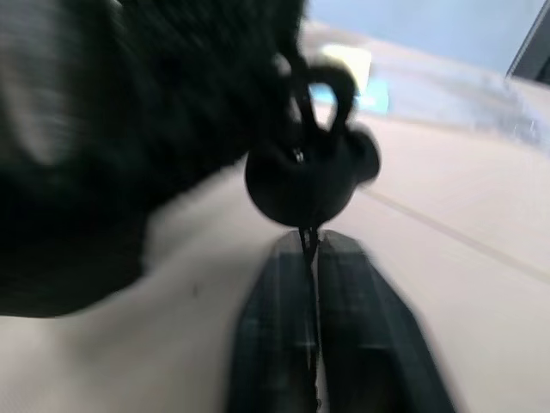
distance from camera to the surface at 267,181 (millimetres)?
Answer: 86 millimetres
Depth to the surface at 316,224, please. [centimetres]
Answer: 9.1 centimetres
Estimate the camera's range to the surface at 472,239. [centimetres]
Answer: 19.2 centimetres
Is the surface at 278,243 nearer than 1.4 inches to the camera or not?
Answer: no
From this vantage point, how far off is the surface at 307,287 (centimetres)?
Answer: 6.8 centimetres
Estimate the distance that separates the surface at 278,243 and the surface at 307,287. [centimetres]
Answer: 2.1 centimetres
